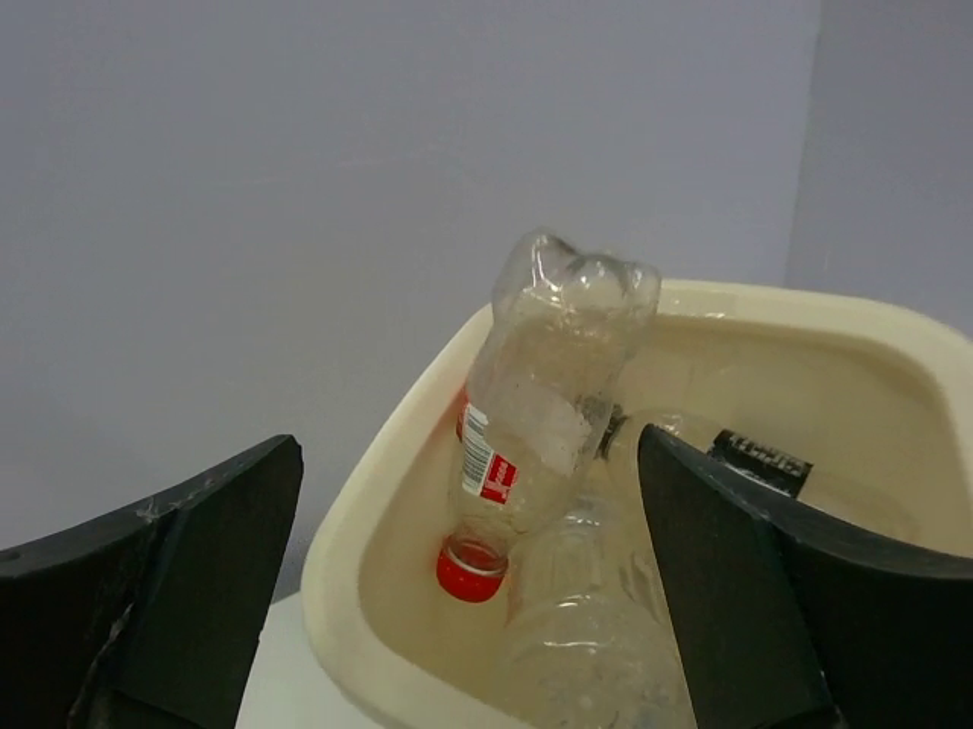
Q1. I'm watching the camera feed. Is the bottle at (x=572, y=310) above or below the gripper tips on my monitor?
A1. Above.

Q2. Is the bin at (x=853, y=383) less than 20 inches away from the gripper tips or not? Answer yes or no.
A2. Yes.

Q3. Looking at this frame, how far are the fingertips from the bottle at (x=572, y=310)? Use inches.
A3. 4.1 inches.

